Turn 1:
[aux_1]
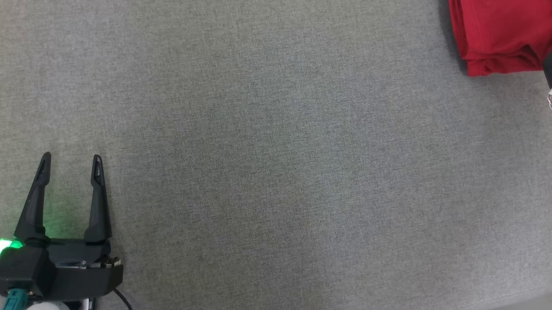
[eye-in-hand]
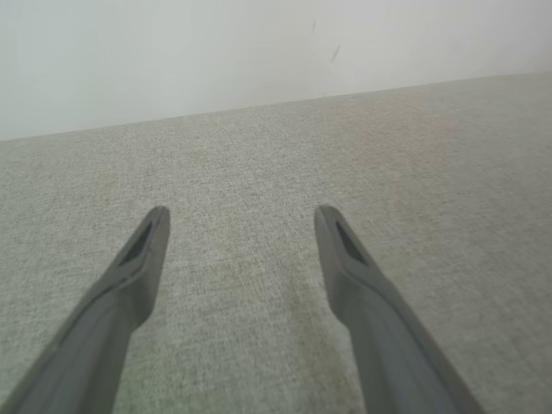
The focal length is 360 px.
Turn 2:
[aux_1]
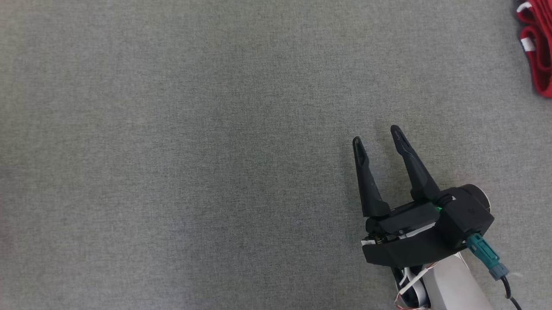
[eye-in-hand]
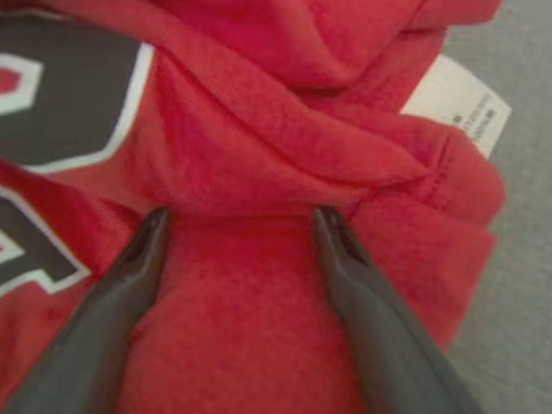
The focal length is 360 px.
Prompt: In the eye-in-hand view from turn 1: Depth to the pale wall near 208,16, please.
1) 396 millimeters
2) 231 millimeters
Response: 1

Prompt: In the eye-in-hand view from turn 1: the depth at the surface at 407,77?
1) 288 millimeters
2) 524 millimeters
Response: 2

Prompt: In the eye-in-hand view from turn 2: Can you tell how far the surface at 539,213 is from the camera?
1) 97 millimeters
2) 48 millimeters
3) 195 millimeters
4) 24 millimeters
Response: 1

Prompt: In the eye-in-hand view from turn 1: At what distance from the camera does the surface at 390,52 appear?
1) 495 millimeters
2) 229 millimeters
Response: 1

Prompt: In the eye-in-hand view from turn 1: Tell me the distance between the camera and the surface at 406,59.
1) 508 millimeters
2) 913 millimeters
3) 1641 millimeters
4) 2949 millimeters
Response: 1

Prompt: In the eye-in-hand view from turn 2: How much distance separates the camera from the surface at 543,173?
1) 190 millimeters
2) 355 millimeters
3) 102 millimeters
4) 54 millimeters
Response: 3

